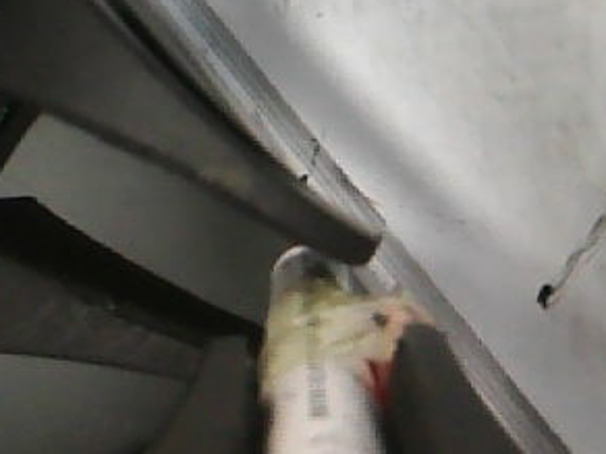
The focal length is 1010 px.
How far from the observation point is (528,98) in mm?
232

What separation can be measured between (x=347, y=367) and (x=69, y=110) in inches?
2.88

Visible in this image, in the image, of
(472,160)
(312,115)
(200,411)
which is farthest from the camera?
(312,115)

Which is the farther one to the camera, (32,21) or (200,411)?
(32,21)

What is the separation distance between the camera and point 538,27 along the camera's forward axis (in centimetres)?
22.4

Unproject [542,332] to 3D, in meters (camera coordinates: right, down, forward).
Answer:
(0.058, 0.025, 0.250)

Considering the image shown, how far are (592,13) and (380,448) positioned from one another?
15.1cm

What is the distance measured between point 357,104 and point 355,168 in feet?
0.062

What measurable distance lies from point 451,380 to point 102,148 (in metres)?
0.092

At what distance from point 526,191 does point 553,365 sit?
0.143ft

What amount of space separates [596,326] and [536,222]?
0.089ft

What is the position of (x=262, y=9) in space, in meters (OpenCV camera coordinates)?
(-0.012, -0.063, 0.292)

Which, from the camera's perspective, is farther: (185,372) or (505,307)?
(505,307)

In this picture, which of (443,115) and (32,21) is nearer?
(32,21)

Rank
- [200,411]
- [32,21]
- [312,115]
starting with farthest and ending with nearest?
[312,115] > [32,21] > [200,411]

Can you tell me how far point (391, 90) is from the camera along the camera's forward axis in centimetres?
26.3

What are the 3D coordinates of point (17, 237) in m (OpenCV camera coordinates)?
(-0.045, 0.002, 0.161)

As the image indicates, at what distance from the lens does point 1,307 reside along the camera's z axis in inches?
6.27

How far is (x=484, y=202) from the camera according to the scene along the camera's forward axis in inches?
9.86

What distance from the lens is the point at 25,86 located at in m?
0.154

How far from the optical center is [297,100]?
0.955 ft

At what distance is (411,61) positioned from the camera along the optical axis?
0.254 meters

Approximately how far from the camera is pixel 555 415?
25.4cm
